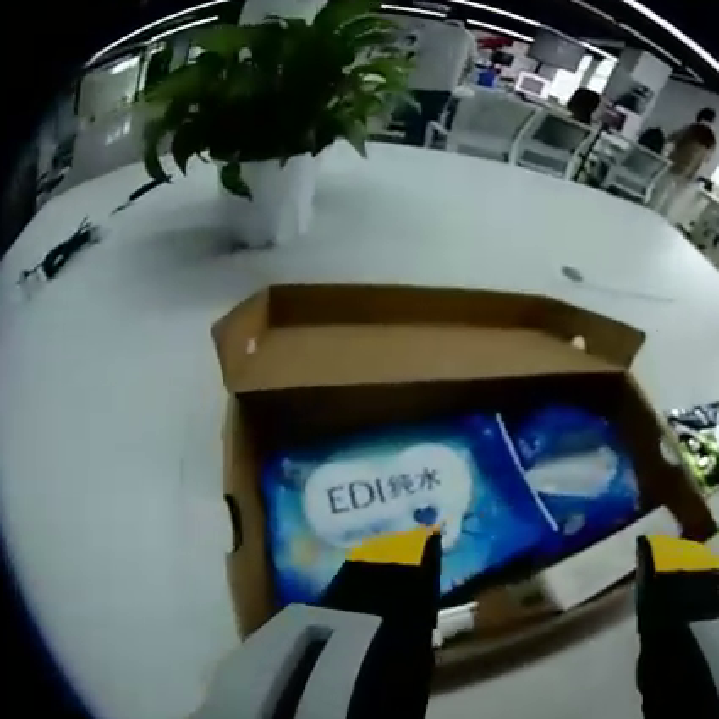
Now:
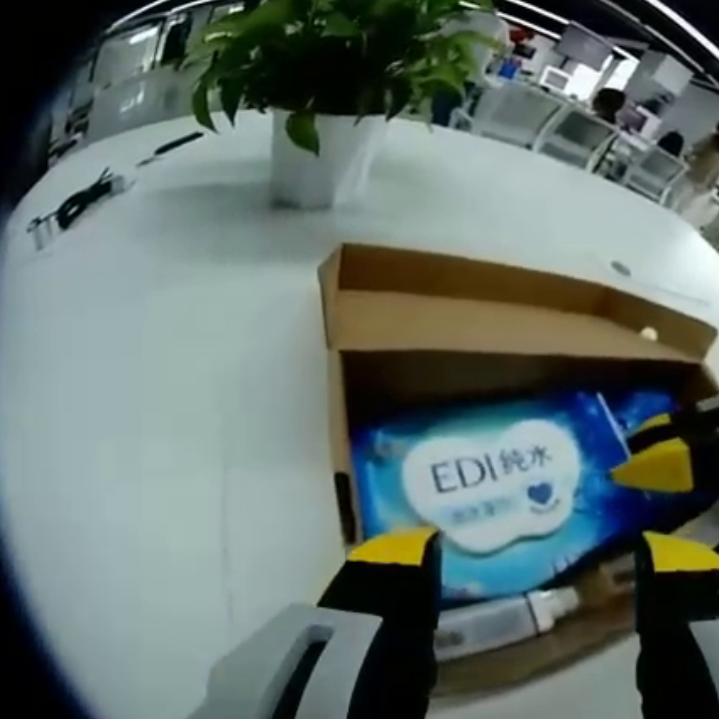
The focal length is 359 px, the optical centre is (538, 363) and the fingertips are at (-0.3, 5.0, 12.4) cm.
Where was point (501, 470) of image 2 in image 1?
[390, 493]
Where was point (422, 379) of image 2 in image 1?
[323, 410]
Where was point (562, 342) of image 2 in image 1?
[469, 363]
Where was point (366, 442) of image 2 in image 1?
[275, 469]
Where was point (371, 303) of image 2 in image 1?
[288, 341]
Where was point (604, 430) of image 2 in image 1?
[501, 451]
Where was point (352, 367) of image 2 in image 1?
[252, 405]
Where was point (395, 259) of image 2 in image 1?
[318, 295]
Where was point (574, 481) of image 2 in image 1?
[464, 503]
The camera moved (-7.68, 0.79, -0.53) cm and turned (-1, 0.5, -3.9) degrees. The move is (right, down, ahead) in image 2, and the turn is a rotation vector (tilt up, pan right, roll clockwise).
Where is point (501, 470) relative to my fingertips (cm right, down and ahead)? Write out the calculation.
In image 1: (390, 493)
Lens distortion: too large to triangulate
Depth ≈ 20.3 cm
Right of the camera ≈ -2.2 cm
Down from the camera ≈ 6.3 cm
From the fingertips = (right, down, depth) − fingertips = (-2.2, 6.3, 20.3) − (-0.3, 5.0, 12.4) = (-1.9, 1.3, 7.9) cm
Would closing now pinch that exact spot? no
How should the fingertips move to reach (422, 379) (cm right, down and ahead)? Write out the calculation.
In image 1: (323, 410)
Lens distortion: too large to triangulate
Depth ≈ 18.8 cm
Right of the camera ≈ -6.3 cm
Down from the camera ≈ 0.9 cm
From the fingertips = (right, down, depth) − fingertips = (-6.3, 0.9, 18.8) − (-0.3, 5.0, 12.4) = (-6.0, -4.1, 6.4) cm
Would closing now pinch that exact spot? no
